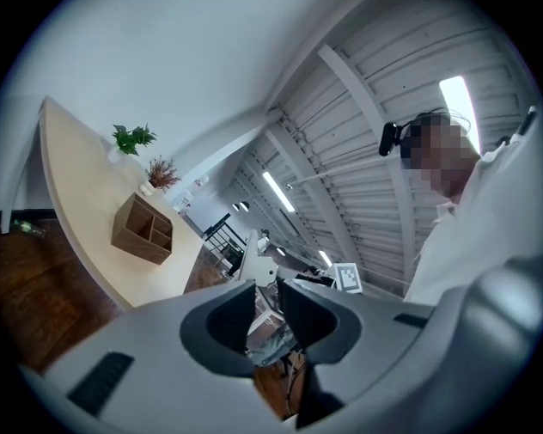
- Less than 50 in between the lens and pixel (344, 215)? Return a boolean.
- False
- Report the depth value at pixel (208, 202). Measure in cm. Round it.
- Approx. 401 cm.
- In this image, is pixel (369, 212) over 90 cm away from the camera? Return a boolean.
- True
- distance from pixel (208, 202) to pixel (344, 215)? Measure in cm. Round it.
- Approx. 398 cm.
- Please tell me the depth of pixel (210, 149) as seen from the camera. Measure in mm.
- Approx. 1521 mm.
